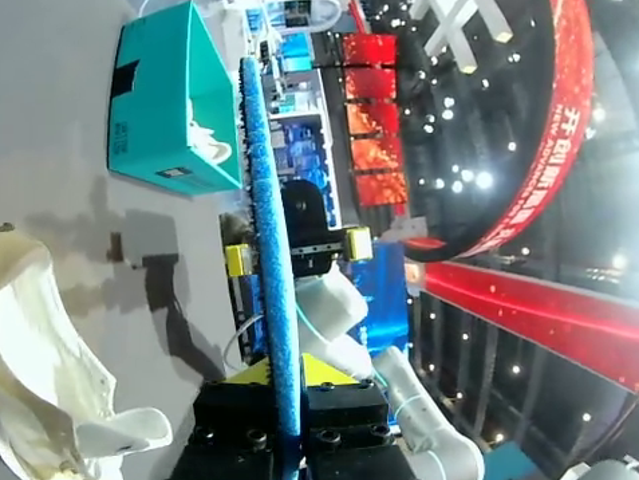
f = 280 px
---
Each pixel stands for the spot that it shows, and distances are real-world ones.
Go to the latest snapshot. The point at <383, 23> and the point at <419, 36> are 1.41 meters apart.
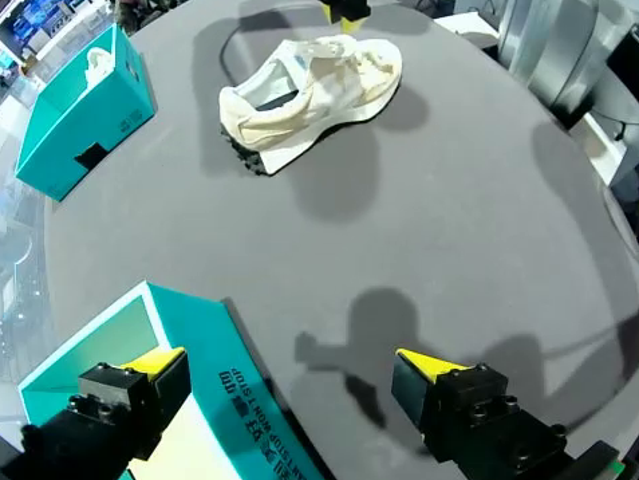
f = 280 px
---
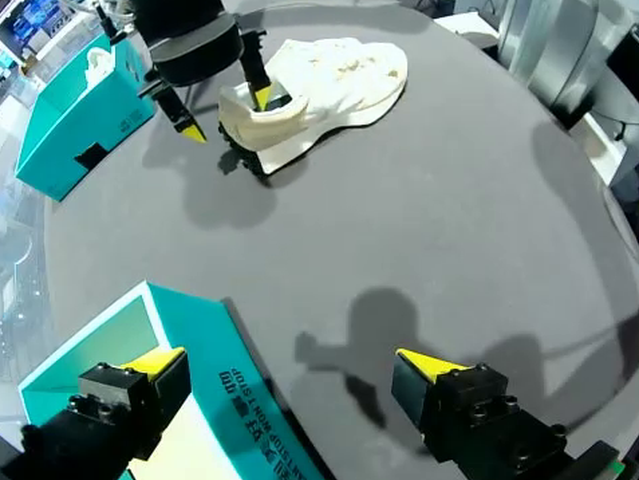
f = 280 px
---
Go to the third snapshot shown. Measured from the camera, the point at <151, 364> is 0.08 meters away.
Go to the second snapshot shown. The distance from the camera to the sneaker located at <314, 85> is 0.29 meters.
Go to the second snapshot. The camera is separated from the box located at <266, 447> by 0.19 meters.
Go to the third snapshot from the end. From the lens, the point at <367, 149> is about 6.54 meters away.
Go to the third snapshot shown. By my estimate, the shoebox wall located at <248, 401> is 0.22 meters from the camera.
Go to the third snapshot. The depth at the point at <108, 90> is 0.33 meters.
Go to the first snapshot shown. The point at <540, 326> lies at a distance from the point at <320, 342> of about 4.35 meters.
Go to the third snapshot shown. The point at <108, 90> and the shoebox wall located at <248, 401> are 0.51 meters apart.
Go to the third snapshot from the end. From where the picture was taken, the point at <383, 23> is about 5.87 meters away.
